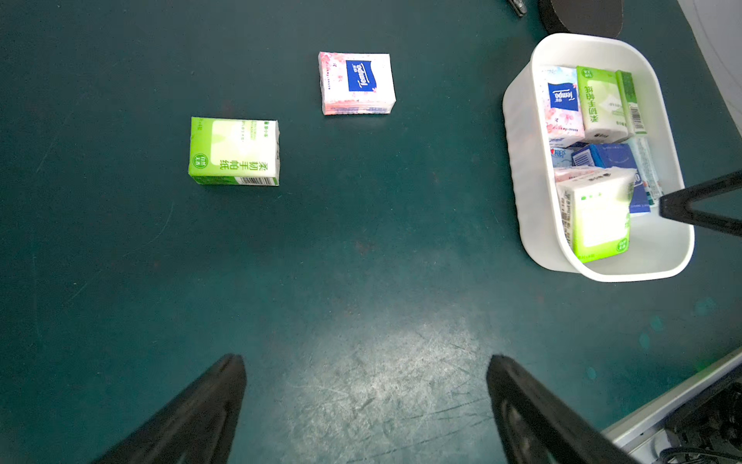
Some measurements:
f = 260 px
Q: To centre the white box located at x=658, y=253 by trimming the frame, which side should I trim, right or left?
(1) left
(2) right
A: (1)
Q: Which way, right or left, is the wrong direction to pan the camera to centre the green packet located at x=233, y=145?
(1) left
(2) right
A: (2)
